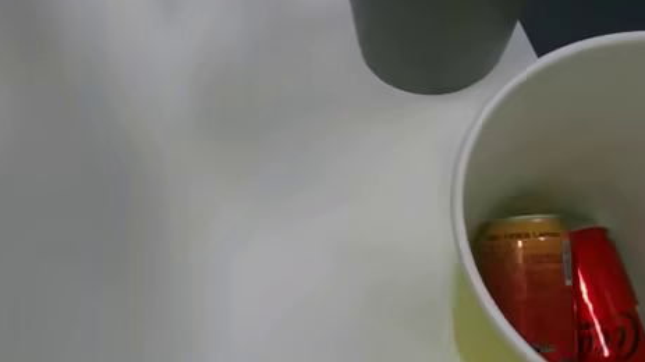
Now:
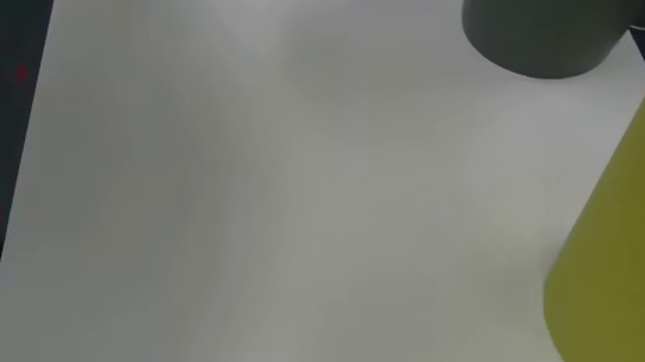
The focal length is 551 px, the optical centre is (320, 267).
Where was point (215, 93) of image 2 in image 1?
[140, 170]
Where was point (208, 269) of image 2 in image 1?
[159, 345]
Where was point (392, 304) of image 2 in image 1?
[320, 350]
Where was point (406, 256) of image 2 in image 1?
[328, 302]
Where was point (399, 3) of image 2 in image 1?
[298, 36]
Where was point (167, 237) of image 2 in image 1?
[120, 321]
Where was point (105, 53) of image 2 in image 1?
[35, 147]
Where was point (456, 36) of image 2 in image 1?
[355, 63]
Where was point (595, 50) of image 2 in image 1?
[481, 63]
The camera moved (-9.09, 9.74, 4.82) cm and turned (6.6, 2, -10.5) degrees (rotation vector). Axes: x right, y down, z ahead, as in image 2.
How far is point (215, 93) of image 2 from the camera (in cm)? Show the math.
Match in image 1: (140, 170)
Lens distortion: small
Without the rotation = (140, 170) rotated by (-6.6, -2, 10.5) degrees = (137, 201)
Disparity in y = 201 − 93 = 108 px
Pixels from centre = 201 − 267 = -66 px
Depth = (focal length × move down − pixels from centre × move ahead) / disparity = (551 × 9.74 − (-66) × 4.82) / 108 = (5366.74 − (-318.12)) / 108 = 5684.86 / 108 = 52.6 cm
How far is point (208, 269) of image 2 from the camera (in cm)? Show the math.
Match in image 1: (159, 345)
Lens distortion: small
Without the rotation = (159, 345) rotated by (-6.6, -2, 10.5) degrees = (117, 378)
Disparity in y = 378 − 269 = 109 px
Pixels from centre = 378 − 267 = 111 px
Depth = (focal length × move down − pixels from centre × move ahead) / disparity = (551 × 9.74 − 111 × 4.82) / 109 = (5366.74 − 535.02) / 109 = 4831.72 / 109 = 44.3 cm
